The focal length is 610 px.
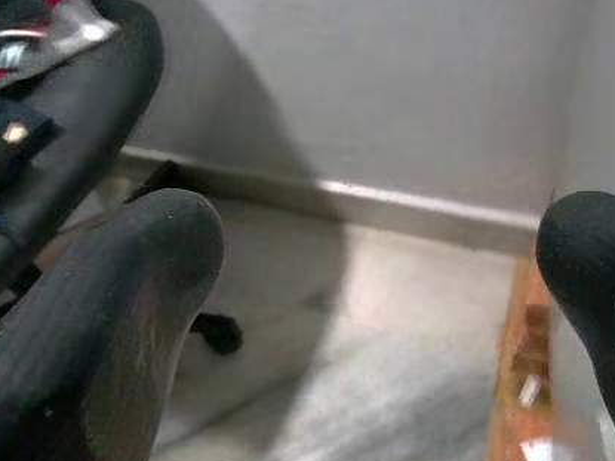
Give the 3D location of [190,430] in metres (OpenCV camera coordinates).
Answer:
(-0.158, 0.272, 0.864)

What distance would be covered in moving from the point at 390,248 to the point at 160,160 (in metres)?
0.420

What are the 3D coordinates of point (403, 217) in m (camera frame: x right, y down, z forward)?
(0.150, -0.021, 0.938)

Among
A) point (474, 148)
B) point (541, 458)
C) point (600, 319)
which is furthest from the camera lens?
point (474, 148)

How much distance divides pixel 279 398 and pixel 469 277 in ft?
1.067

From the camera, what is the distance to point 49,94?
58.6 centimetres

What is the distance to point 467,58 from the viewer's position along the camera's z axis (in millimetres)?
707

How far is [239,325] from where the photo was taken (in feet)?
3.035

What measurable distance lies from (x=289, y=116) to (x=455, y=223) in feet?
0.967

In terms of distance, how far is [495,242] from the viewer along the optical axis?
0.904m

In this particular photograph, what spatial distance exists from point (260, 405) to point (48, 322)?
83.5 cm

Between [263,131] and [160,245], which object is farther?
[263,131]

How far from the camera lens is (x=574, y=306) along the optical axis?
0.090 metres

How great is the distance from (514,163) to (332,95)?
0.870 feet

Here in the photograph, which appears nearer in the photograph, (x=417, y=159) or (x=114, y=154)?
(x=114, y=154)

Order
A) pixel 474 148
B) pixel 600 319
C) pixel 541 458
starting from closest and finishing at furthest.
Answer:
pixel 600 319 → pixel 541 458 → pixel 474 148

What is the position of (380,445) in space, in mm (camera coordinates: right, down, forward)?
(96, 280, 813)

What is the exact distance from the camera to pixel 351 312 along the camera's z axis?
2.990 feet

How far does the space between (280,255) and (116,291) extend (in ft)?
2.984

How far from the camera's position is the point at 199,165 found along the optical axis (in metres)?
1.038

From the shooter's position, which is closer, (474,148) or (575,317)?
(575,317)

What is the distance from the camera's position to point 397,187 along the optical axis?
36.22 inches

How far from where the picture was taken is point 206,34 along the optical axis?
0.816 metres
